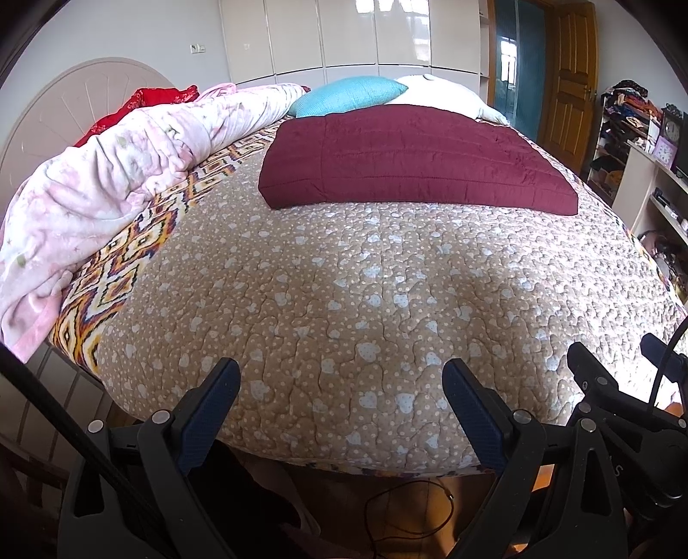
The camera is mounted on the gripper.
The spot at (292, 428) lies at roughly 179 mm from the camera.
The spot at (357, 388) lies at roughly 188 mm from the camera.
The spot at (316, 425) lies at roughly 178 mm from the camera.
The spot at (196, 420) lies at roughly 67 mm from the camera.
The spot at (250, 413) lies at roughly 185 mm from the camera.
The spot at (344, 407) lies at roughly 181 mm from the camera.
